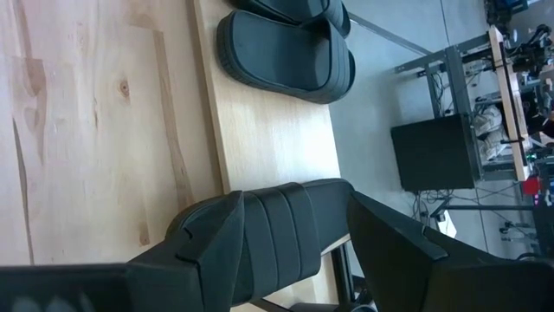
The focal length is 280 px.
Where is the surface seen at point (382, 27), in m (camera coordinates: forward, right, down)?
(2.736, 1.040, -1.228)

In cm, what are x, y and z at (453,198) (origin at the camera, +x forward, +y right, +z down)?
(283.2, 179.6, 46.0)

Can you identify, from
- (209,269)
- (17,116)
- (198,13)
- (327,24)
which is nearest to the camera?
(209,269)

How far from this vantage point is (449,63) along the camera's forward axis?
2450 millimetres

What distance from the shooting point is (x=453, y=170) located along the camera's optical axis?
2.185 meters

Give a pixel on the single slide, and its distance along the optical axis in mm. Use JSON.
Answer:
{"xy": [294, 230], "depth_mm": 258}

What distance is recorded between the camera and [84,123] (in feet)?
0.814

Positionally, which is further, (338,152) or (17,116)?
(338,152)

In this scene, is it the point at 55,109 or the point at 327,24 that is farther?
the point at 327,24

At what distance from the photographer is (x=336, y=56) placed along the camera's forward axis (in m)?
0.347

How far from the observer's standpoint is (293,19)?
35.0 cm

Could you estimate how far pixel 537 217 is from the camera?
223.4 cm

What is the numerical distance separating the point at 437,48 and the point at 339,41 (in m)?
4.204

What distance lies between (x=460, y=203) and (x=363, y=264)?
332.5 centimetres

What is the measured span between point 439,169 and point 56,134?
8.274 ft

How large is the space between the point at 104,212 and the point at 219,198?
0.334 ft

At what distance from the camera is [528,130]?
7.723ft

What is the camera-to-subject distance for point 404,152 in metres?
2.447
